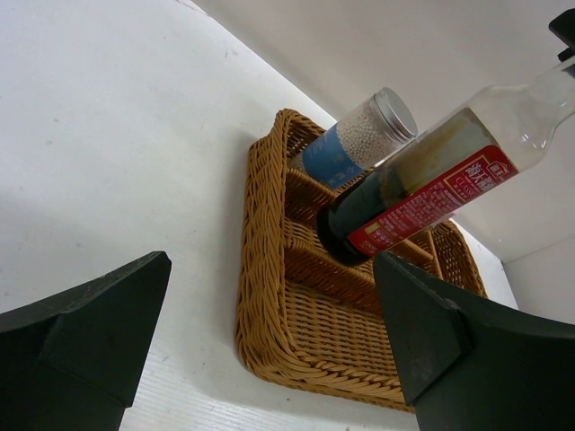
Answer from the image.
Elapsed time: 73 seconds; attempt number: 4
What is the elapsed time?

73 seconds

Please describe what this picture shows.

A glass bottle with a red label and a lidded jar are seen at a brown woven basket on a pale surface, with two dark gripper fingers in the foreground.

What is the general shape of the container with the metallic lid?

Cylindrical

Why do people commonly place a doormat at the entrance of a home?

A doormat allows people to wipe dirt and moisture from their shoes before entering.

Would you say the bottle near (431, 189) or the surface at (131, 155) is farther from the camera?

surface at (131, 155)

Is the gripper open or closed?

Open

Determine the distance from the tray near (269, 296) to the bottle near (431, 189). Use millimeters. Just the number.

146

